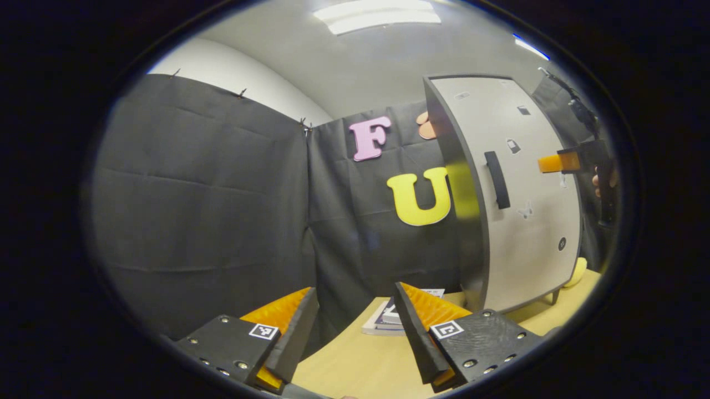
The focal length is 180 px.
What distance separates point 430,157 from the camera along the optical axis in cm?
97.7

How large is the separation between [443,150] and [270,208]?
2.931ft

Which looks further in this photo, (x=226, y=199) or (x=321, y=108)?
(x=321, y=108)

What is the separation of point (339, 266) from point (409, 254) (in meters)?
0.44

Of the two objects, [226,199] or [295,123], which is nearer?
[226,199]

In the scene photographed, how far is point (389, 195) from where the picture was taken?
3.376 ft

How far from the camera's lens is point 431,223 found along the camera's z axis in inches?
35.44

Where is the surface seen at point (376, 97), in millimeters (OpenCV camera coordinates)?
(377, -1955, 2470)

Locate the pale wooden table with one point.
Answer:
[355, 363]

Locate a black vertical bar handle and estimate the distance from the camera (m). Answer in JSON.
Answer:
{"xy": [497, 180], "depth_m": 0.282}

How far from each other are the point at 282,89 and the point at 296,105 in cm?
32.9

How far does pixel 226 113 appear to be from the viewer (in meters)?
0.69

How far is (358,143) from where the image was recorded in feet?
3.83

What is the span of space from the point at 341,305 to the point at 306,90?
3.03 metres

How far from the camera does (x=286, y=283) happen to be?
2.628ft

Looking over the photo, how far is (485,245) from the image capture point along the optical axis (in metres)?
0.31

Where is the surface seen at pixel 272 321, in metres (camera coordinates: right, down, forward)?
(-0.053, 0.088, 0.079)

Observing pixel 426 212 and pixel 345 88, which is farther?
pixel 345 88

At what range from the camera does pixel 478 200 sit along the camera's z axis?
1.083ft
